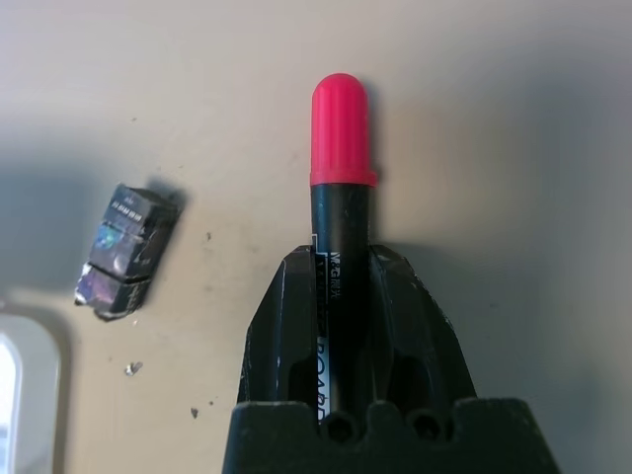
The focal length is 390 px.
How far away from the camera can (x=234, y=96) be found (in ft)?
0.425

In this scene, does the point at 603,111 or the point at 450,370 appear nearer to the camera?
the point at 450,370

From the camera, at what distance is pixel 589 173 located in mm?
108

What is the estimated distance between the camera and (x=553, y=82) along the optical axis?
11.0cm

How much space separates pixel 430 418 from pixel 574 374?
0.246 ft

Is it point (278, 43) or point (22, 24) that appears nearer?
point (278, 43)

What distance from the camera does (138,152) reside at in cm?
14.0

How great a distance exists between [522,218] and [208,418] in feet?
0.389

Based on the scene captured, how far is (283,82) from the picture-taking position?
0.413 ft

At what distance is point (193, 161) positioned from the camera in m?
0.134

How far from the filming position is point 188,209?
0.135m

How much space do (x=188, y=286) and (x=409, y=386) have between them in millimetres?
83

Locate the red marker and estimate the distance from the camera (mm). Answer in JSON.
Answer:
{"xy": [341, 128], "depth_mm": 111}

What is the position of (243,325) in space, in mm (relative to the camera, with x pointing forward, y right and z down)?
(129, -22, 29)

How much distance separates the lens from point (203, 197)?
0.133 m

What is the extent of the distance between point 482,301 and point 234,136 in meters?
0.095

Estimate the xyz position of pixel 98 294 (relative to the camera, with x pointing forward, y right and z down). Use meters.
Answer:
(0.128, -0.070, 0.019)

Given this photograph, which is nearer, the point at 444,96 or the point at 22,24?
the point at 444,96
